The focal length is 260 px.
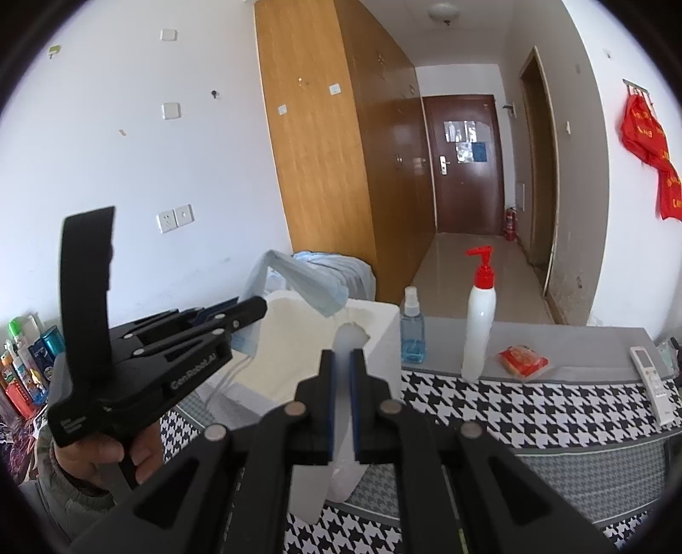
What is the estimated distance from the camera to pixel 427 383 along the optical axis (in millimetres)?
358

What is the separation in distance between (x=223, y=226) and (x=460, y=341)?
1.19 m

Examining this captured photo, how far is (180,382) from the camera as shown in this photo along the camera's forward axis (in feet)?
0.34

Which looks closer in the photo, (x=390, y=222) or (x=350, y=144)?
(x=350, y=144)

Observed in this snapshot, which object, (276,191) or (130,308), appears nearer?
(130,308)

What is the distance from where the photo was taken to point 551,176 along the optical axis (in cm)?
168.9

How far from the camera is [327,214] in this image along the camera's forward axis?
4.841 feet

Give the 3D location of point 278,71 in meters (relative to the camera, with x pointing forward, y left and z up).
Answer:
(1.124, 0.382, 1.317)

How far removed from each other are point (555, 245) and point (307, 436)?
216.1cm

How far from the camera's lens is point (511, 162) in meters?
2.63

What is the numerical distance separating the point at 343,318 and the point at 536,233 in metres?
2.69

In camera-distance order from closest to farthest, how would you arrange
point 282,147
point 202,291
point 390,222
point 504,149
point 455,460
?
point 455,460 < point 202,291 < point 282,147 < point 390,222 < point 504,149

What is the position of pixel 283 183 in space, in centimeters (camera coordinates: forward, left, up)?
(149.8, 35.9, 66.1)

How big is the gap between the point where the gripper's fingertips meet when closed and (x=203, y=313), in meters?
0.11

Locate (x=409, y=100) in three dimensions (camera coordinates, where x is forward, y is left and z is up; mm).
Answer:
(2166, -723, 2008)

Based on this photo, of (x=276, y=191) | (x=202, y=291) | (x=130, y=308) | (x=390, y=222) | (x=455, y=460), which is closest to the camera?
(x=455, y=460)

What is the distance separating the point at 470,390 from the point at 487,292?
0.15 m

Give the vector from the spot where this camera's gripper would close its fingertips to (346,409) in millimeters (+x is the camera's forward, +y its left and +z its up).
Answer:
(-13, -1, -21)

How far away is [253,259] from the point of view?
1406 mm

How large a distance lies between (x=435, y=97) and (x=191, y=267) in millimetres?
3577

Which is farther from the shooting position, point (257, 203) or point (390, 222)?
point (390, 222)

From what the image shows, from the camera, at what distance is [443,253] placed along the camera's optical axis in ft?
9.36

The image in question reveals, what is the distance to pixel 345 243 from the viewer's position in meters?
1.51

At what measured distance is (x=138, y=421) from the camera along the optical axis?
0.08 metres

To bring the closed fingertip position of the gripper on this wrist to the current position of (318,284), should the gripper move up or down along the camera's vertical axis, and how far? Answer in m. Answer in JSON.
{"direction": "up", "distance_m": 0.042}

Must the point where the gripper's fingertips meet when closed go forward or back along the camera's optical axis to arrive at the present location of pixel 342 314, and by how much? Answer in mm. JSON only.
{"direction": "forward", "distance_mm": 161}

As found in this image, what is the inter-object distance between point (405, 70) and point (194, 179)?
258.2cm
